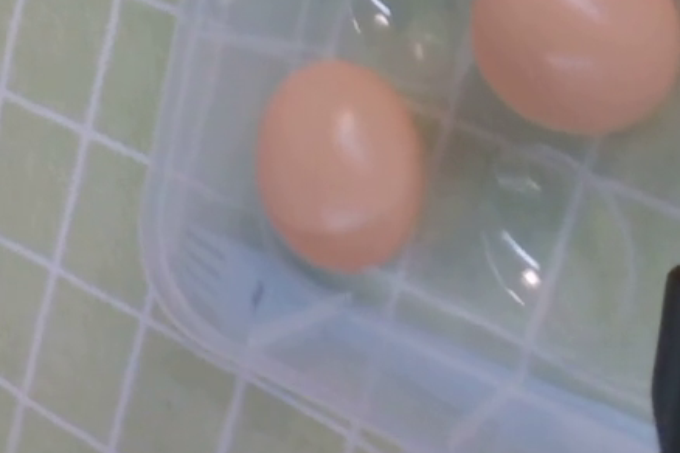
Find the true width of the egg. I need it in m. Round it.
=> ~0.04 m
